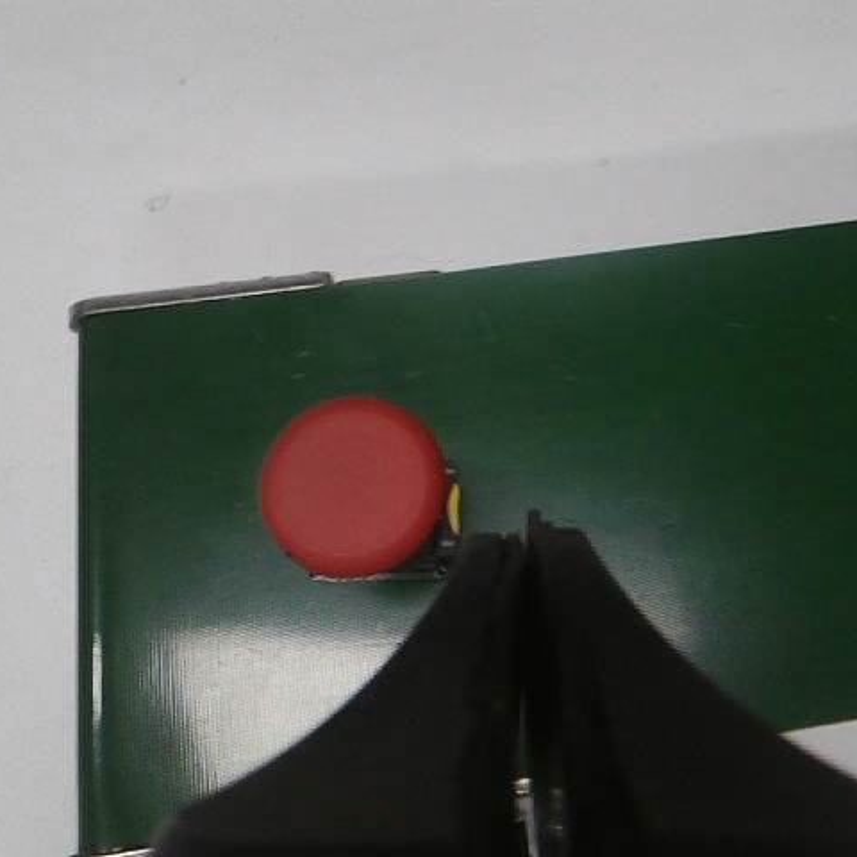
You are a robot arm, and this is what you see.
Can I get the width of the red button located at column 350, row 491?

Best guess: 38 mm.

